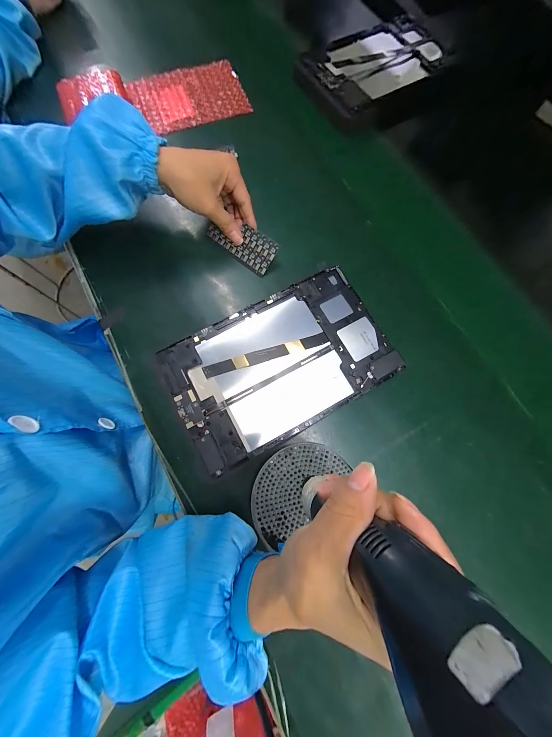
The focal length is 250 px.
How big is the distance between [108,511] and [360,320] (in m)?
0.375

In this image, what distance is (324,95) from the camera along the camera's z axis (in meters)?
0.380

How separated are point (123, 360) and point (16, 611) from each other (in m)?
0.219

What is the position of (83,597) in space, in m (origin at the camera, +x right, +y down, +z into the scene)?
(-0.171, 0.202, 0.219)

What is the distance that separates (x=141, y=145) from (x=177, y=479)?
0.337 metres

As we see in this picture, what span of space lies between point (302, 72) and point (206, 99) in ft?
0.521

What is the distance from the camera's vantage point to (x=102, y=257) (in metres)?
0.335

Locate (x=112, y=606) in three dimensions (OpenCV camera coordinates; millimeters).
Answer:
(-144, 210, 219)

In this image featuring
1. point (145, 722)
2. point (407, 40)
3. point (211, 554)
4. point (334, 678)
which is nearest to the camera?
point (211, 554)

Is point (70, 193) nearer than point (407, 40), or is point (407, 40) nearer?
point (70, 193)

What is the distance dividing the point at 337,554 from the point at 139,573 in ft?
0.698

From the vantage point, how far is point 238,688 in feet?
0.504

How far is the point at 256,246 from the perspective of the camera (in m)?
0.317

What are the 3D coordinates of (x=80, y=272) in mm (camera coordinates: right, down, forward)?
(-253, -125, 321)

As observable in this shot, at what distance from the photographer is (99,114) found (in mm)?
221

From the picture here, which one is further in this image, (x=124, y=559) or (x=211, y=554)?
(x=124, y=559)

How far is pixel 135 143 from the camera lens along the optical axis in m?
0.235

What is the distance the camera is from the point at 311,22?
0.515 m

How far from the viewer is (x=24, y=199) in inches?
10.07

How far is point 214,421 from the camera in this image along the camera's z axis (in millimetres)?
258

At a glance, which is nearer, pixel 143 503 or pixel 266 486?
pixel 266 486

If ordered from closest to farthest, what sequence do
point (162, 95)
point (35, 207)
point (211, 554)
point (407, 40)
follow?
1. point (211, 554)
2. point (35, 207)
3. point (162, 95)
4. point (407, 40)

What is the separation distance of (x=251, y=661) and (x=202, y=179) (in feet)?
1.368
